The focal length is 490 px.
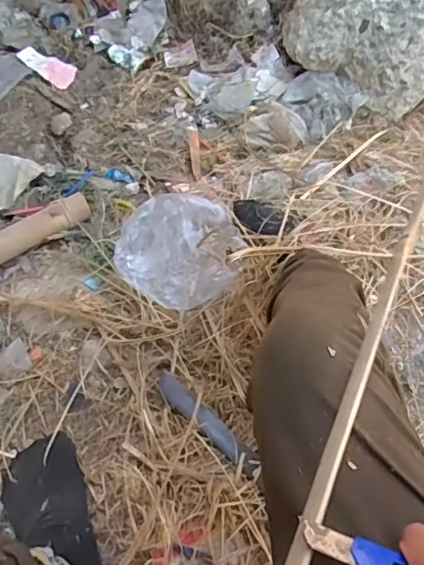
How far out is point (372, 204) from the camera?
0.89m

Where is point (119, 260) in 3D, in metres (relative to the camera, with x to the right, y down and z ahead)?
(-0.145, -0.034, 0.799)

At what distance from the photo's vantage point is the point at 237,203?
88.1 centimetres

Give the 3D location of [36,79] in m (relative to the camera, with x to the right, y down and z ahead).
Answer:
(-0.371, -0.428, 1.105)

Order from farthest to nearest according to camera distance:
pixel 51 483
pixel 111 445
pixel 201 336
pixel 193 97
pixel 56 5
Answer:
pixel 56 5 > pixel 193 97 > pixel 201 336 > pixel 111 445 > pixel 51 483

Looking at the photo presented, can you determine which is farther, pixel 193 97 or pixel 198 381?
pixel 193 97

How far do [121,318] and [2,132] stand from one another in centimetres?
52.9

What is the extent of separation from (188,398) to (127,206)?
0.40 m

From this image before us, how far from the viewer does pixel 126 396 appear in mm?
746

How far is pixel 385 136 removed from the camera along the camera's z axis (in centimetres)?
100.2

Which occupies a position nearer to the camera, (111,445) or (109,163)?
(111,445)

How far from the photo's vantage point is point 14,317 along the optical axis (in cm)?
83.0

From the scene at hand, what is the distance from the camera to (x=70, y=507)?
0.61m

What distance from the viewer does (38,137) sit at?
105.6 cm

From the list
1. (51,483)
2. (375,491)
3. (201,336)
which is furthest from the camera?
(201,336)

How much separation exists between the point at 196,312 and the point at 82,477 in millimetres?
284

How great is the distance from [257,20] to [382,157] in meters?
0.41

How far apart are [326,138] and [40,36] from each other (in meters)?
0.69

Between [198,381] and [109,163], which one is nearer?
[198,381]

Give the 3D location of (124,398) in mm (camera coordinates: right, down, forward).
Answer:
(-131, 176, 745)

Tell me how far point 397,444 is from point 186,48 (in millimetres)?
1039

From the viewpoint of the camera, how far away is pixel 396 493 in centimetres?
32.0

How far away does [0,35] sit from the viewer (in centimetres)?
117.6
